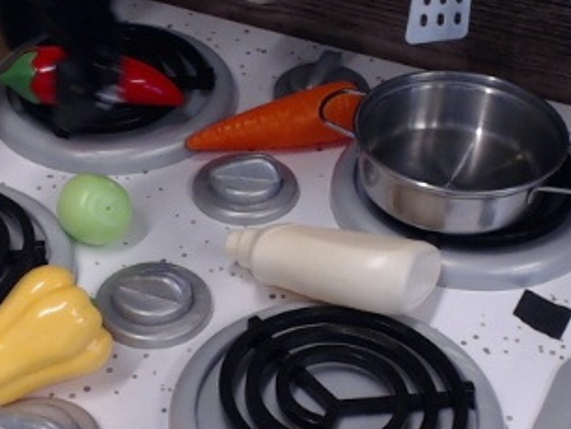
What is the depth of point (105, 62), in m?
0.466
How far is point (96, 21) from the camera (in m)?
0.473
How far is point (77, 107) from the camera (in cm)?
49.5
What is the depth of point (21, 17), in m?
0.528
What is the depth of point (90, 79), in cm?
48.2
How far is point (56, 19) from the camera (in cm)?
47.1
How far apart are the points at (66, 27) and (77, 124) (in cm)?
5.3
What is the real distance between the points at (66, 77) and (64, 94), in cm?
1.2
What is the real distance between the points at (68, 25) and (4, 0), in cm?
5.8
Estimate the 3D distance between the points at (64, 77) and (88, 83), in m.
0.011
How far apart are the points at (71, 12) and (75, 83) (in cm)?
2.9
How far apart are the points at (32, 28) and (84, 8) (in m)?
0.074
